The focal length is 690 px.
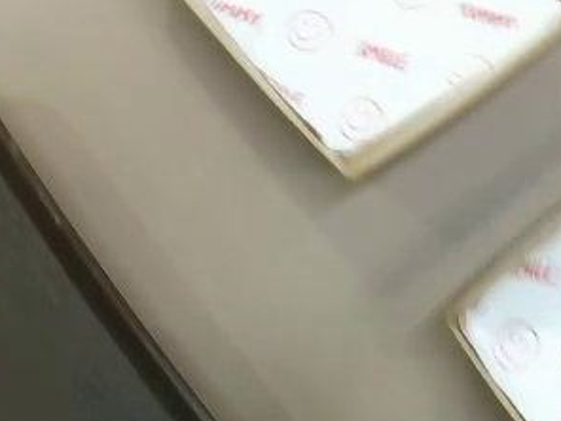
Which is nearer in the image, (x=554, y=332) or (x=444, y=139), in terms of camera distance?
(x=554, y=332)

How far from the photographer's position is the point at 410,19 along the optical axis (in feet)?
0.896

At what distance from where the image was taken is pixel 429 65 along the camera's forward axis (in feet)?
0.881

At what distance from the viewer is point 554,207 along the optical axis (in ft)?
0.835

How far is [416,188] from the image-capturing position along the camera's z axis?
26.0 cm

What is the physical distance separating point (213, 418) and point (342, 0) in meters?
0.175

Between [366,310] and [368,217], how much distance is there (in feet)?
0.116

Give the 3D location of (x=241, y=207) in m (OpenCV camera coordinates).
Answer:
(-0.015, -0.001, 0.265)

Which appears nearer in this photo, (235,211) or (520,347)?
(520,347)

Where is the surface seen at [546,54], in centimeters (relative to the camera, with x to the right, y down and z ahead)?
(11.0, -6.7, 26.8)

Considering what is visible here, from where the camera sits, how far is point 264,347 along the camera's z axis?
0.833 ft

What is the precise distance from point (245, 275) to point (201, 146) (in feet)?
0.178

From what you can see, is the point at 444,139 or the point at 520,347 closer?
the point at 520,347

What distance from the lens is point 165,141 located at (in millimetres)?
273

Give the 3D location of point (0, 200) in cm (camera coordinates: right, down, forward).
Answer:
(-11.4, -0.6, 26.6)

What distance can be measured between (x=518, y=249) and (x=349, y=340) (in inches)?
2.90

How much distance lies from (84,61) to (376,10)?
0.408ft

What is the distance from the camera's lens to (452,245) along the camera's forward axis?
0.255 metres

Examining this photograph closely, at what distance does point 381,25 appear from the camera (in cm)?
27.3

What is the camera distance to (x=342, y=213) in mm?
261

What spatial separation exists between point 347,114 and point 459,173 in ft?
0.160
